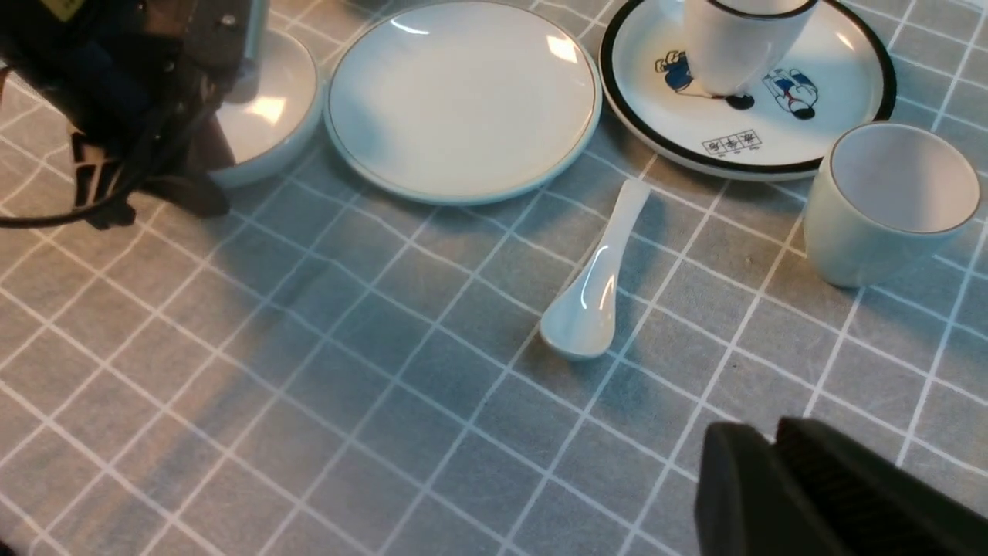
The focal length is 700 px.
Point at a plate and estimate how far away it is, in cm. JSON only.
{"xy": [759, 136], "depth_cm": 45.6}
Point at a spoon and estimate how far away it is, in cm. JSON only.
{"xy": [577, 319], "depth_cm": 38.8}
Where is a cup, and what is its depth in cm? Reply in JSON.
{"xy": [897, 190], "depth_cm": 37.9}
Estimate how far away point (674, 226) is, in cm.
42.9
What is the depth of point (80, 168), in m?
0.35
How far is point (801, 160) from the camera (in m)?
0.44
